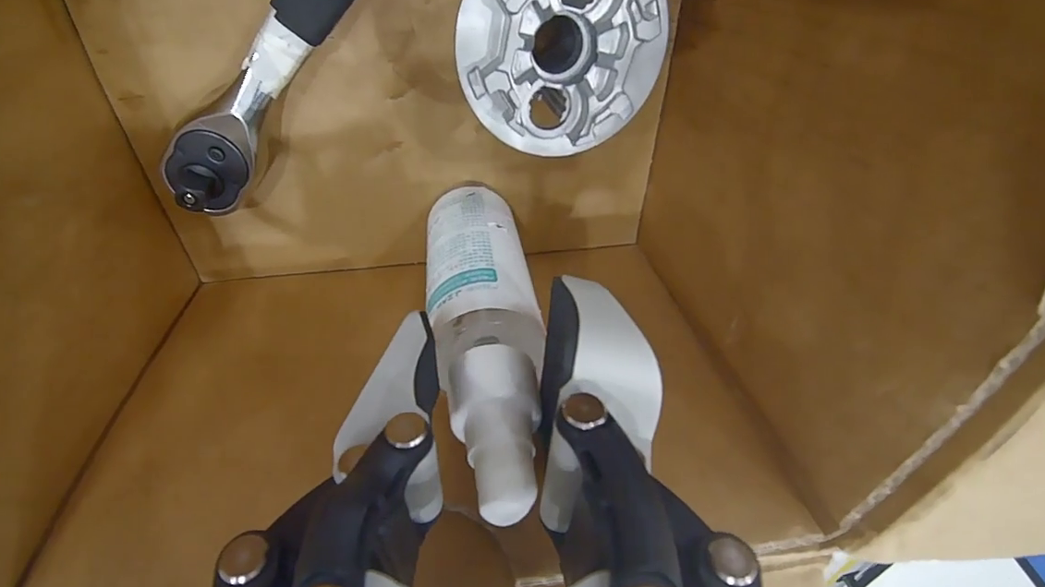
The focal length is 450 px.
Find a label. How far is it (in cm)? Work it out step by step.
Location: (474, 248)
Endpoints: (427, 258), (521, 250)
Size in pixels = √((521 - 427)² + (258 - 250)²) = 94 px
True size ≈ 3.4 cm
Distance from the camera = focal length · true size / size in pixels = 450 · 3.4 / 94 = 16.3 cm
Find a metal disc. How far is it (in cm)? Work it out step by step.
Location: (565, 11)
Endpoints: (455, 35), (668, 35)
Size in pixels = 668 - 455 = 213 px
True size ≈ 5.7 cm
Distance from the camera = focal length · true size / size in pixels = 450 · 5.7 / 213 = 12.0 cm
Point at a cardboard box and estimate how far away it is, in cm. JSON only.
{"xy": [880, 120], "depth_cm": 9.1}
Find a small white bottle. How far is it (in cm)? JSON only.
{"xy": [482, 305], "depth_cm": 12.3}
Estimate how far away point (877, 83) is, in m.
0.091
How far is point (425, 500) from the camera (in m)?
0.088
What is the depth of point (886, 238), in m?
0.092
